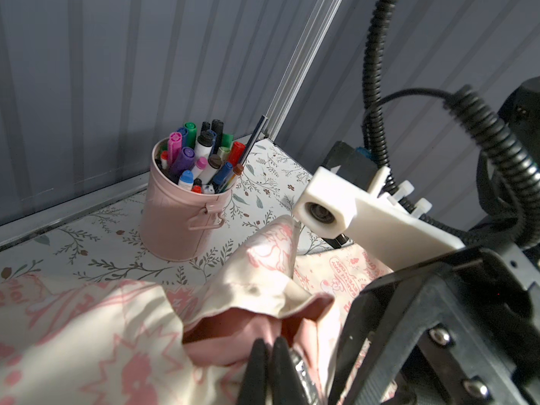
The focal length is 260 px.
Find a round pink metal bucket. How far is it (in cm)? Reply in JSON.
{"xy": [182, 215], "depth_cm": 27.4}
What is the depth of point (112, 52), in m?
0.268
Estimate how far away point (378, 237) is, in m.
0.143
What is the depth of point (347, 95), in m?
0.592
